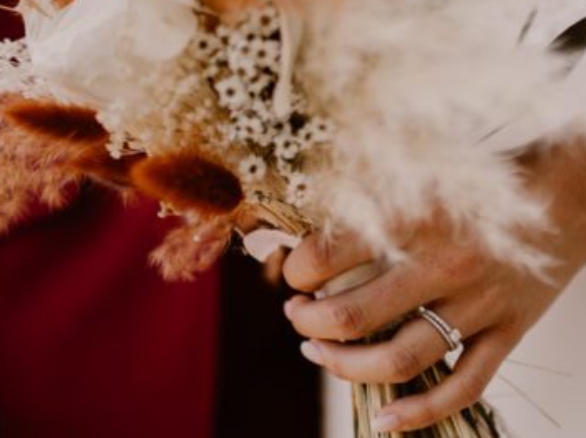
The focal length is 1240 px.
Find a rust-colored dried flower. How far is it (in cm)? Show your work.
Position in the image: (188, 183)
Endpoints: (131, 170), (241, 196)
Apparent size = sqrt((241 - 131)^2 + (196 - 170)^2) = 113 px
Real size: about 4.4 cm
Distance from the camera = focal length * real size / apparent size = 1240 * 4.4 / 113 = 48.3 cm
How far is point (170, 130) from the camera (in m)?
0.509
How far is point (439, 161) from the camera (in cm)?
50.2
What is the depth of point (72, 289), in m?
0.876
